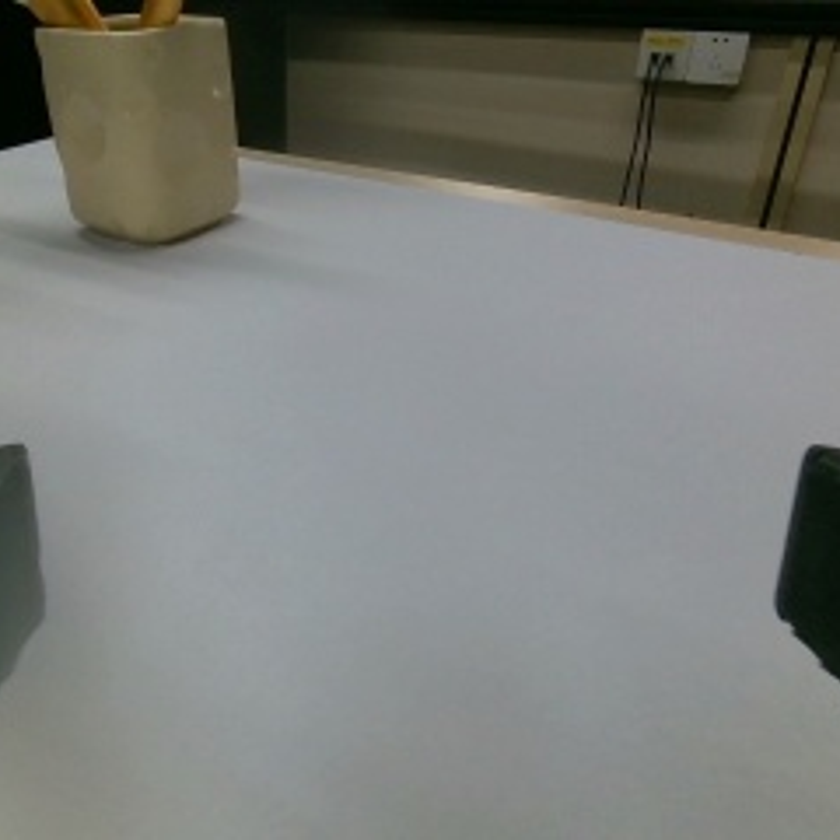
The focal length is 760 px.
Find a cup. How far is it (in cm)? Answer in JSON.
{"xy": [134, 78], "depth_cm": 37.1}
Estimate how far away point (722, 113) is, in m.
1.293
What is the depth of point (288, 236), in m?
0.432
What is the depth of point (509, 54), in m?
1.412
